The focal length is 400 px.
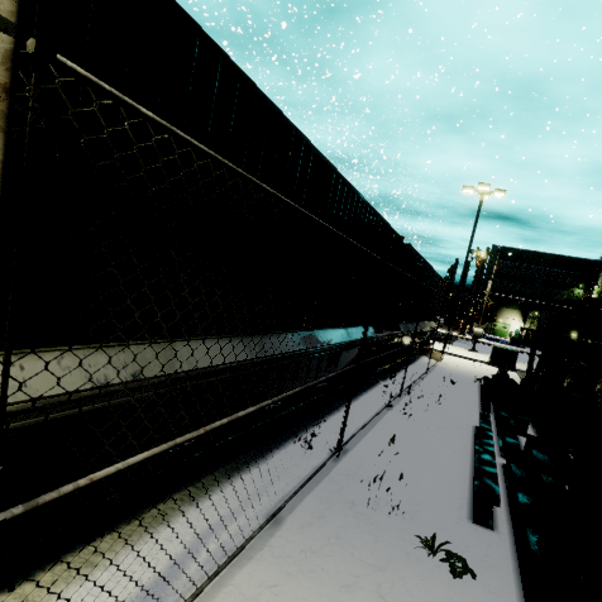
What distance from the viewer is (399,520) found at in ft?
15.0

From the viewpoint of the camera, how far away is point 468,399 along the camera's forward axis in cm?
1238

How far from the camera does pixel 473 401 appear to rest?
39.9 feet

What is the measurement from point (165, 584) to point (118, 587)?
33 cm

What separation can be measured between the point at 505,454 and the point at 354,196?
5.66 meters

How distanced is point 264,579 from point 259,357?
220 centimetres

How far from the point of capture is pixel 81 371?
263 cm

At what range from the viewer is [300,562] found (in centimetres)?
358

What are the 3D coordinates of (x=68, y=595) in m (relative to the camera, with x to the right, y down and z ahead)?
(-1.57, 2.01, 2.63)

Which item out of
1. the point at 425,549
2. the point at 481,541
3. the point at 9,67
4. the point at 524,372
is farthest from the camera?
the point at 524,372

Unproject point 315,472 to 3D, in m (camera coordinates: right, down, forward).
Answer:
(0.20, 2.30, 5.17)

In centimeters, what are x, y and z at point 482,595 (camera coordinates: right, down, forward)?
(174, 282, 353)

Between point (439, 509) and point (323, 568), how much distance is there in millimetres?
2250

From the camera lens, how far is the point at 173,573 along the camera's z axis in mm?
3050

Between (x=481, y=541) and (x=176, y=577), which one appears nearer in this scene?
(x=176, y=577)

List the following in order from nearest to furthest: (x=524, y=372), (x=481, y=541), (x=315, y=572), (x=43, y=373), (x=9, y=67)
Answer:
(x=9, y=67) → (x=43, y=373) → (x=315, y=572) → (x=481, y=541) → (x=524, y=372)

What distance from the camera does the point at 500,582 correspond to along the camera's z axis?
3.76 metres

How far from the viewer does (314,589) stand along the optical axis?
3.24 metres

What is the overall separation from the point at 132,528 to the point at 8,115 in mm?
3340

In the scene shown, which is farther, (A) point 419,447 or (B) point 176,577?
(A) point 419,447

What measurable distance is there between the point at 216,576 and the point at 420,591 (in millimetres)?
1875

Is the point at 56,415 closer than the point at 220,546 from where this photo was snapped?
Yes

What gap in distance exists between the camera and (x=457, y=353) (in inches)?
957
